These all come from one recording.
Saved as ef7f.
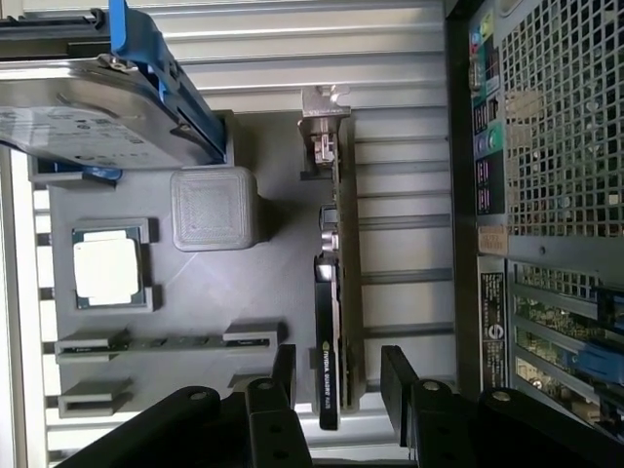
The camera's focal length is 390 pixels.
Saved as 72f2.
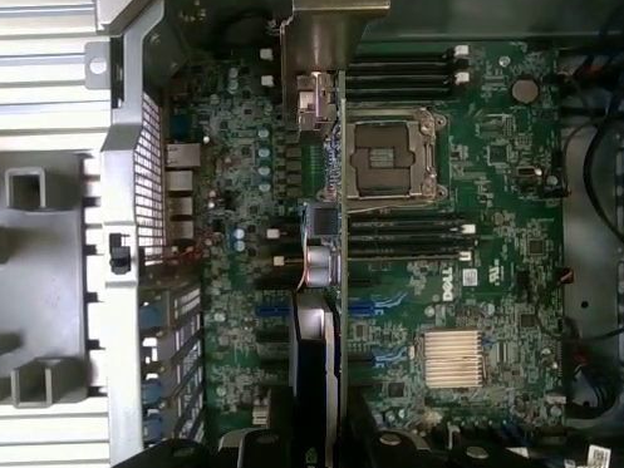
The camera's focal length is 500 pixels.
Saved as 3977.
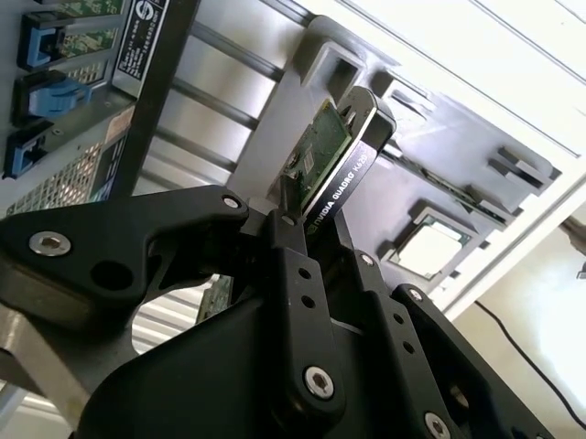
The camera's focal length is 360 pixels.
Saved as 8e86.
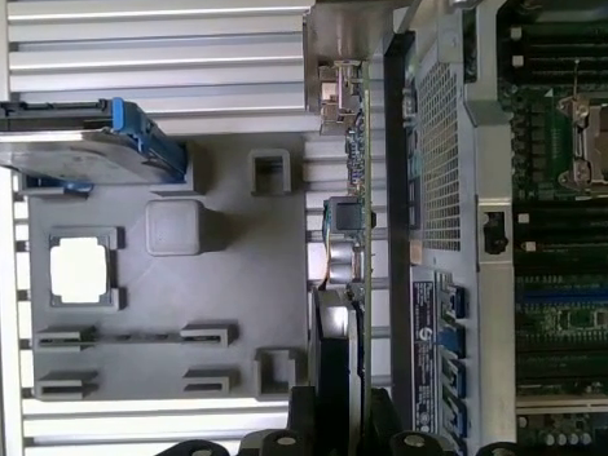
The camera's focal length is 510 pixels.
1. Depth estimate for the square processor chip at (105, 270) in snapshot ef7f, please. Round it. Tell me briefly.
Depth: 10 inches.
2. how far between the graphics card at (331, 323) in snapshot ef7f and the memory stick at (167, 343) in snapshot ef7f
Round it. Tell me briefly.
About 5 inches apart.
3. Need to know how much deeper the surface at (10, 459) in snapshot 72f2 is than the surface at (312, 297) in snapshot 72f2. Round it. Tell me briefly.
My estimate is 9 inches.
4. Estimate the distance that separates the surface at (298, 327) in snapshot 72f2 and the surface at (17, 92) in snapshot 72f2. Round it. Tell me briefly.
That's roughly 15 inches.
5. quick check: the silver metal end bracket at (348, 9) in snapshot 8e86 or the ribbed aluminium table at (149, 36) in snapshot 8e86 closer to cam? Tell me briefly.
The silver metal end bracket is closest.
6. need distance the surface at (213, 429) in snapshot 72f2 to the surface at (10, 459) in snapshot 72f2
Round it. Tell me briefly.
Estimated: 7 inches.
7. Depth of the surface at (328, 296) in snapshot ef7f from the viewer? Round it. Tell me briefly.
Around 8 inches.
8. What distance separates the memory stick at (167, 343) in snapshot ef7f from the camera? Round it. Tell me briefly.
Maybe 10 inches.
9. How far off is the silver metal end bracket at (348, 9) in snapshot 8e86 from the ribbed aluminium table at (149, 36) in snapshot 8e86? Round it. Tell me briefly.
Approximately 12 inches.
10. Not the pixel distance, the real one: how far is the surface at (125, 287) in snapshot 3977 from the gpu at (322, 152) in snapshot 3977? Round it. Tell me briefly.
Looks like 4 inches.
